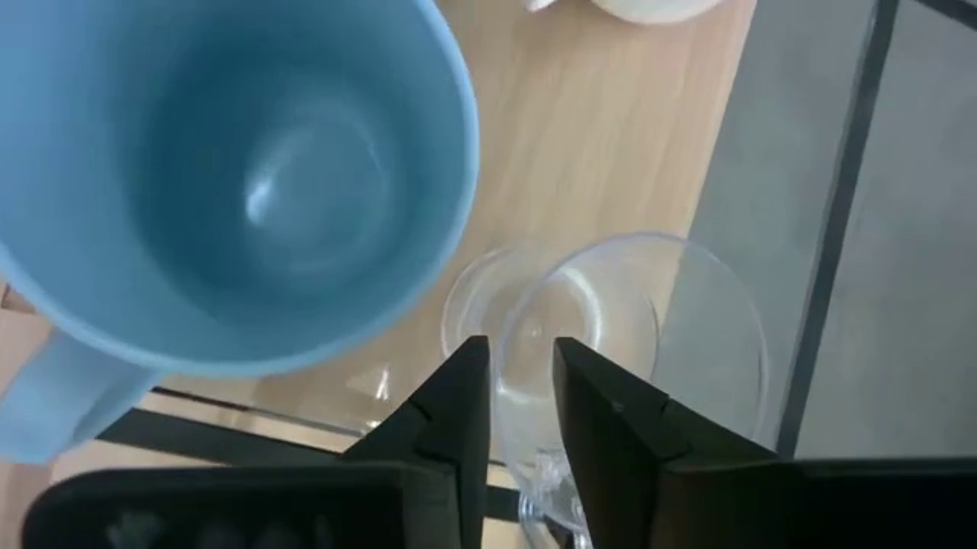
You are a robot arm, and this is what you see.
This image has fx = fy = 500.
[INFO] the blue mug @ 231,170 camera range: 162 mm
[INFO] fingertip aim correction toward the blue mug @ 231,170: left 94 mm; up 30 mm
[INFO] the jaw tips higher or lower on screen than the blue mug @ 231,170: lower
